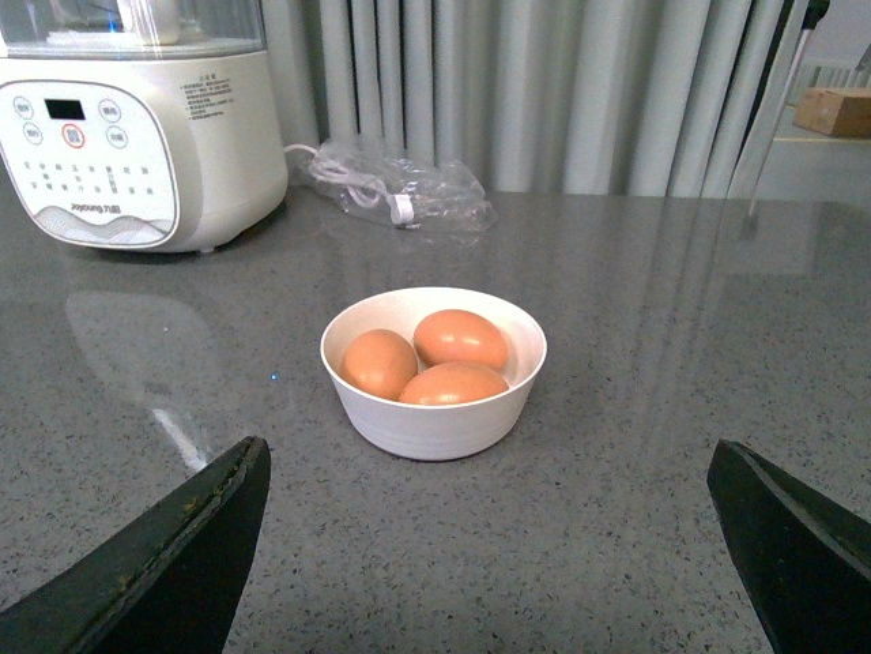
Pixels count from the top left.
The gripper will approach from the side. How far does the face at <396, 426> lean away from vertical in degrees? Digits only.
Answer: 16
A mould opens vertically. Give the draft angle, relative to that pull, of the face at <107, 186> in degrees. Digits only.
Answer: 1
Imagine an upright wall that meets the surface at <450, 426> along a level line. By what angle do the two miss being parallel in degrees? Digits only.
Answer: 16
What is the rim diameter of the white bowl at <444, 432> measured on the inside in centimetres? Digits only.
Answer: 11.0
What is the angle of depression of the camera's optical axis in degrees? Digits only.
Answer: 30
